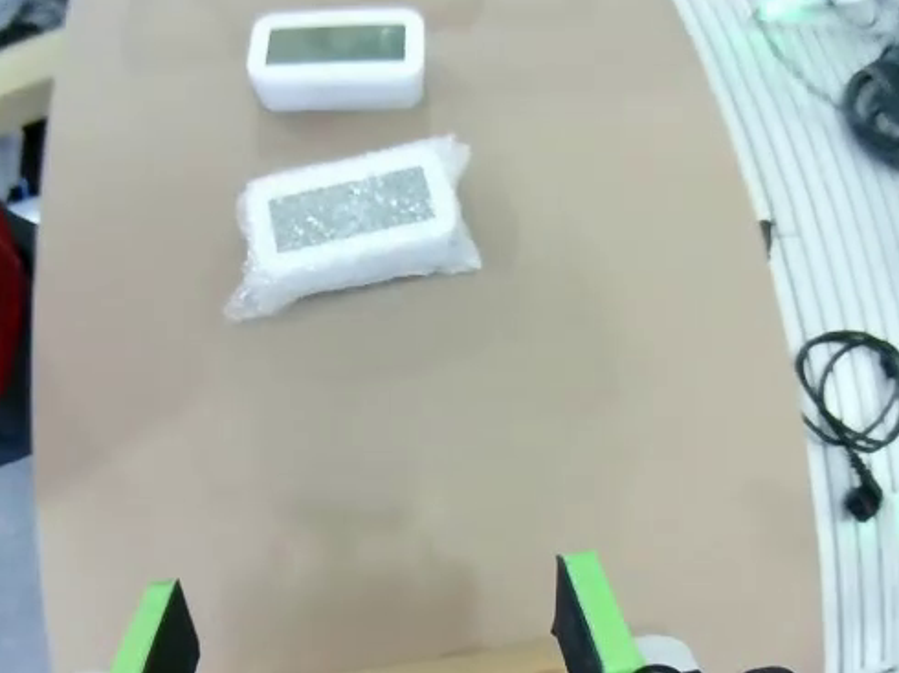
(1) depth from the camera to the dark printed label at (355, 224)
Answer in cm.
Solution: 43.1cm
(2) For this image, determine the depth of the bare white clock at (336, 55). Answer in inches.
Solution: 18.3in
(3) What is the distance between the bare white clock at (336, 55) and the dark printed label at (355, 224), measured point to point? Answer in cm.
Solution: 15.3cm
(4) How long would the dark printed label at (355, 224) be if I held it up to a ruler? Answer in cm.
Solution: 10.7cm
